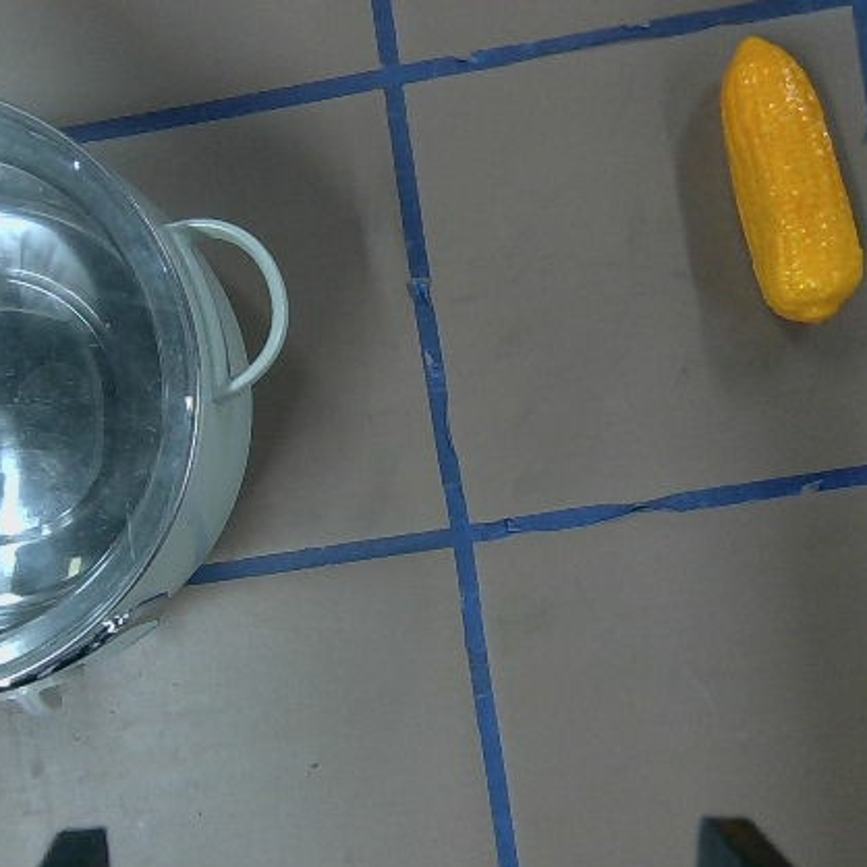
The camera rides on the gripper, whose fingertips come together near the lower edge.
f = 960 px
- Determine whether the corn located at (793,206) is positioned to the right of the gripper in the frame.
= Yes
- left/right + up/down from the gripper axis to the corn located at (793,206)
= 0.203 meters to the right, then 0.166 meters up
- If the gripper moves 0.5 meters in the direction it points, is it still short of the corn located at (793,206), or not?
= No
